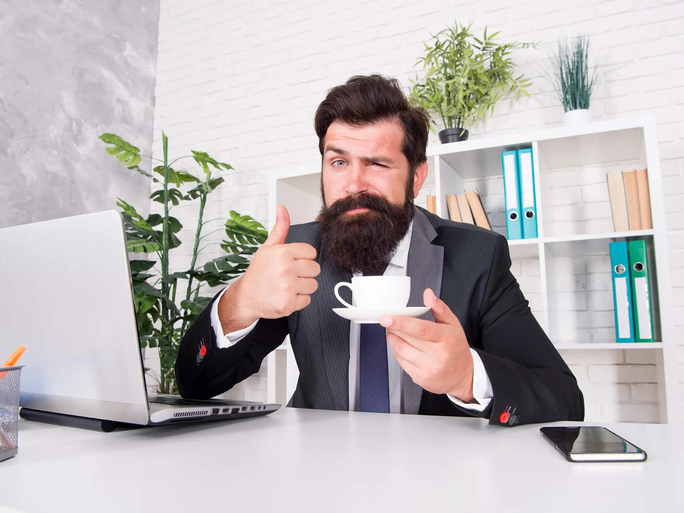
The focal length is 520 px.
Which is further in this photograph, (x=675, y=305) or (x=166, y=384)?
(x=166, y=384)

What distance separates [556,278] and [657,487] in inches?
75.9

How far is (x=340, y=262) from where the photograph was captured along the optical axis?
56.6 inches

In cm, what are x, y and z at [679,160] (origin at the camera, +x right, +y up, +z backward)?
(142, 41, -215)

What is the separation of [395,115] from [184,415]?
3.56 ft

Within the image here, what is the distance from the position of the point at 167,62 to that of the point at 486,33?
88.0 inches

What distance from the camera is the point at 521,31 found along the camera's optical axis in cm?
249

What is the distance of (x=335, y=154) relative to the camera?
1.49 metres

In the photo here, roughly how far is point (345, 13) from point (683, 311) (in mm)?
2298

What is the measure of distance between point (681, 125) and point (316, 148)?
5.89ft

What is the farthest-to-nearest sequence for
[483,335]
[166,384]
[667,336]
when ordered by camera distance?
[166,384] → [667,336] → [483,335]

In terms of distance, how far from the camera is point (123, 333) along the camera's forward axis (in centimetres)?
72

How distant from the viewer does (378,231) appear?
1.45 metres

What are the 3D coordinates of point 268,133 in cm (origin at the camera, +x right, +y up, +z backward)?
(-44, 75, -315)

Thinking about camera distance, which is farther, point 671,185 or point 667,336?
point 671,185

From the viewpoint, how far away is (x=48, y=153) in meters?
2.79

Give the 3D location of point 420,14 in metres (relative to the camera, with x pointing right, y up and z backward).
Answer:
(0.42, 1.29, -2.75)

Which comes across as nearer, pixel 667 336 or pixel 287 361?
pixel 667 336

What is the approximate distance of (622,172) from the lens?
203 centimetres

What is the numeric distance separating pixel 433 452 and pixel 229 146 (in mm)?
2919

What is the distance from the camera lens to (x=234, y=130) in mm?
3281

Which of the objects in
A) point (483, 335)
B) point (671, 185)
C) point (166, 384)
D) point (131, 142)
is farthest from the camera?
point (131, 142)

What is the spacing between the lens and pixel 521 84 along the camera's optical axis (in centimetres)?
239
